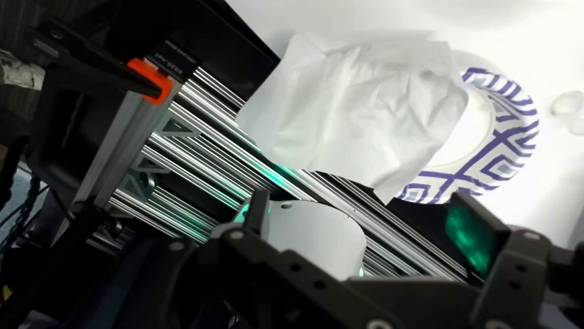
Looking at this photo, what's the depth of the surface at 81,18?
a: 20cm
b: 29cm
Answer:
b
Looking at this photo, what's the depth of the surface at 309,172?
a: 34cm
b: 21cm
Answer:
a
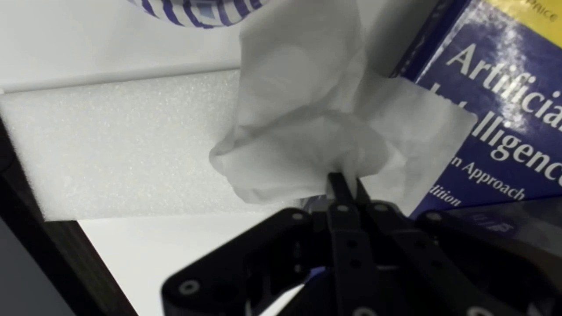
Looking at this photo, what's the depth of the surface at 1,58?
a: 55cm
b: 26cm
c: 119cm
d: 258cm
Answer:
b
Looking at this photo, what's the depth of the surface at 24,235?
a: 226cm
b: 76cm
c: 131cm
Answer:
c
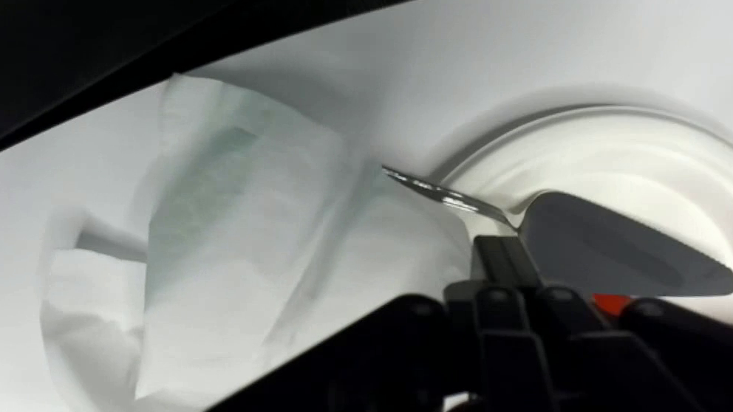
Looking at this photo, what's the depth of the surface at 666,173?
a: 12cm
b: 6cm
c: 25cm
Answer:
c
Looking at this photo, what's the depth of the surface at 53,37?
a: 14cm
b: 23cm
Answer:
b
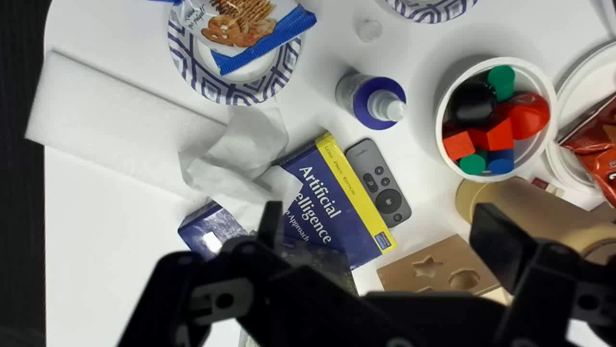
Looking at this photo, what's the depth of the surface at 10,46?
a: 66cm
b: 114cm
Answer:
b
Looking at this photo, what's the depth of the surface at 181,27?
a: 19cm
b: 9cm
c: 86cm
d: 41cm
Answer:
d
